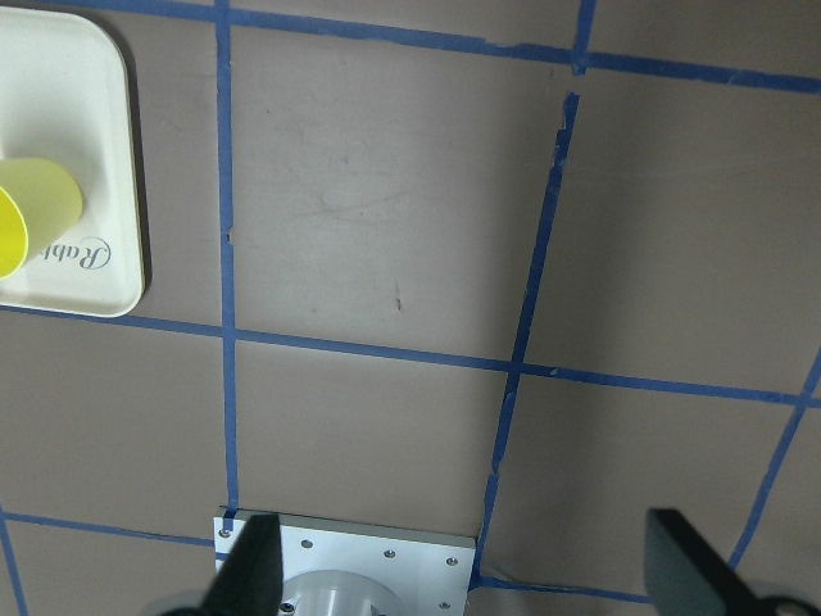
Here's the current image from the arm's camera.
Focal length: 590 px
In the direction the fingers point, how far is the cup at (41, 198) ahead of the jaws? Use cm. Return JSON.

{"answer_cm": 25.2}

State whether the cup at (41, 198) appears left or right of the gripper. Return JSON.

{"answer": "left"}

